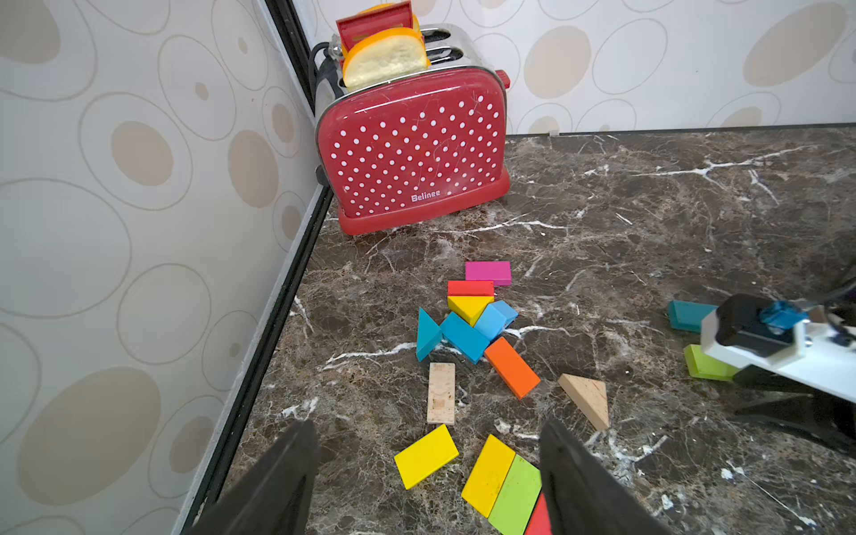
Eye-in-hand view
Where is the orange brick @ 515,372 left-right relative to the gripper fingers, and how far? Give it in inches. A rough figure will do.
Answer: right by 4
up or down in the picture so the gripper points at the yellow block @ 432,450
Answer: down
Need the left-right offset of the bare-wood block @ 586,391 wrt the fingertips. Give it in inches. A rough figure will do.
Answer: right by 6
How far forward along the gripper's axis does the yellow block @ 432,450 sit relative to the gripper's fingertips? Give it in inches. A rough figure will do. Leave out the unit.
Answer: 5
